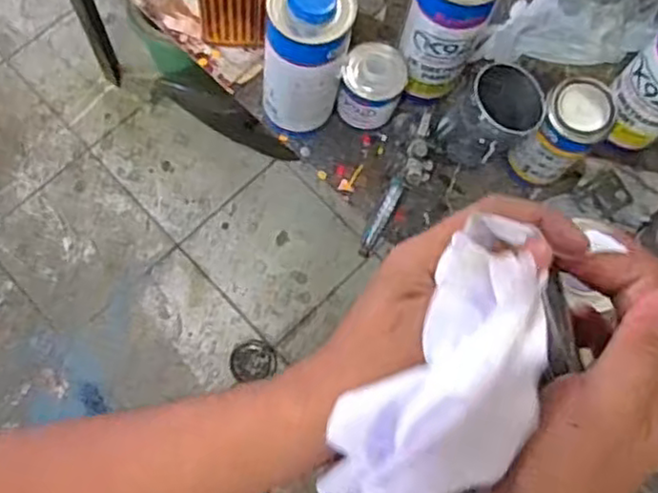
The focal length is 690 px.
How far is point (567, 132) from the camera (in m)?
0.710
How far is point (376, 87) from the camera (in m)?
0.741
